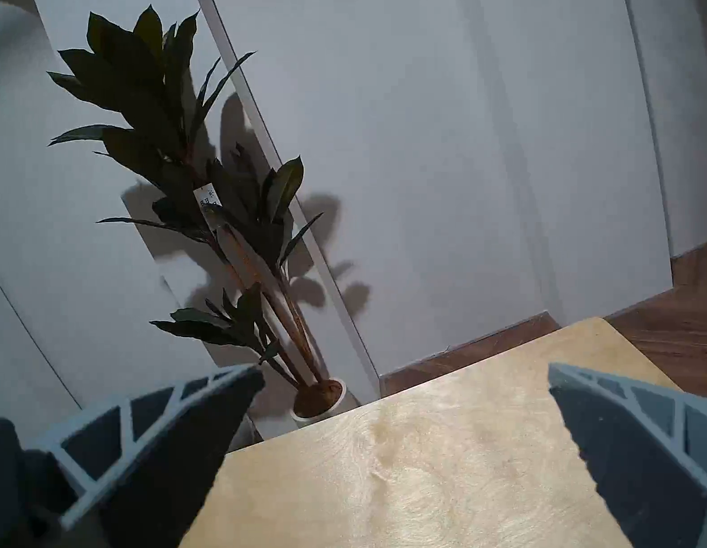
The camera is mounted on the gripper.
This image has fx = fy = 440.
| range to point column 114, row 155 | 3.6 feet |
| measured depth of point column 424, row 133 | 5.0 feet |
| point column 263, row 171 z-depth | 4.6 feet |
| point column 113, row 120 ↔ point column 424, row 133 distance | 3.5 feet |
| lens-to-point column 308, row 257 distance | 4.9 feet |
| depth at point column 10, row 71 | 4.6 feet |
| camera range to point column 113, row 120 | 4.6 feet |
